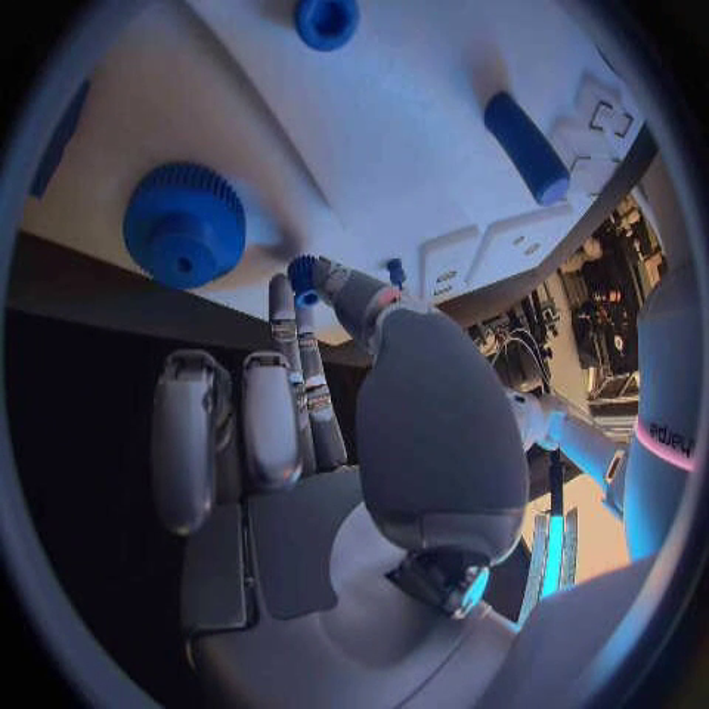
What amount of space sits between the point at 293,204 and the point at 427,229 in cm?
9.7

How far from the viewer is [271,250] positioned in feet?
0.369

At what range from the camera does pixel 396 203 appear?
10.2cm

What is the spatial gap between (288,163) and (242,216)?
1.15 inches

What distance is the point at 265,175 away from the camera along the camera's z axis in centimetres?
6.8

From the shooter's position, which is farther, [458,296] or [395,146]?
[458,296]

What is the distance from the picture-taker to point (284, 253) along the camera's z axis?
0.119m

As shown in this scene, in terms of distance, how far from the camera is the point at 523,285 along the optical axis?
0.326m

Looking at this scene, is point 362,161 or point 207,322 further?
point 207,322

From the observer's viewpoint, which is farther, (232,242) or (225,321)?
(225,321)

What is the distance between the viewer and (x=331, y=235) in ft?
0.384

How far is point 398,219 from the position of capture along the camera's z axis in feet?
0.379

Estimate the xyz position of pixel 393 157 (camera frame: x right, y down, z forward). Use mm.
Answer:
(21, -72, 73)

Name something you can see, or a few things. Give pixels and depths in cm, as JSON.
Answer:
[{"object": "blue gear", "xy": [182, 225], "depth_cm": 5.5}]

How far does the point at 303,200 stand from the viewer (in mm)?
88

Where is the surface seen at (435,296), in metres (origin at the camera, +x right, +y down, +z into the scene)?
(0.111, -0.059, 0.238)

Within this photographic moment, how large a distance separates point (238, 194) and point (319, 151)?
1.59 inches

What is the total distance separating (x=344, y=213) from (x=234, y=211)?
5.4 cm
